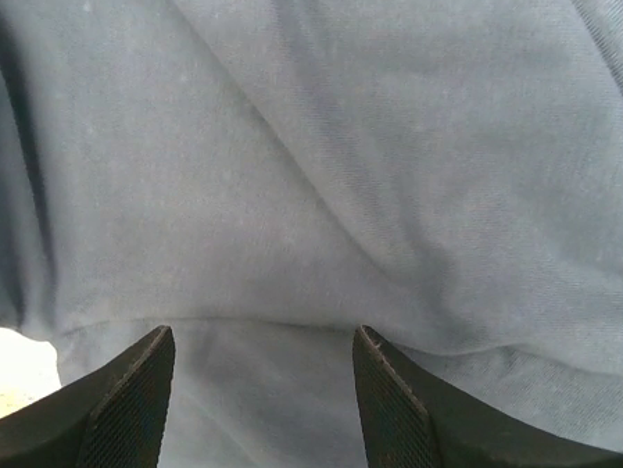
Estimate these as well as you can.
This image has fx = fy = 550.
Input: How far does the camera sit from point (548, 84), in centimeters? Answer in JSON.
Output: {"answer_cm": 13.6}
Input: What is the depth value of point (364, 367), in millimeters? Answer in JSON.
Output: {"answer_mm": 136}
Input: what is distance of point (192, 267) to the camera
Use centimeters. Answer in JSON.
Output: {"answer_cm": 16.6}
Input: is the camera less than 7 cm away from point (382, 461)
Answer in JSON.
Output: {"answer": false}
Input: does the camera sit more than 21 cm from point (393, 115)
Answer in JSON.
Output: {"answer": false}
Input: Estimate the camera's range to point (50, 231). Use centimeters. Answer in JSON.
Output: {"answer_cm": 17.2}
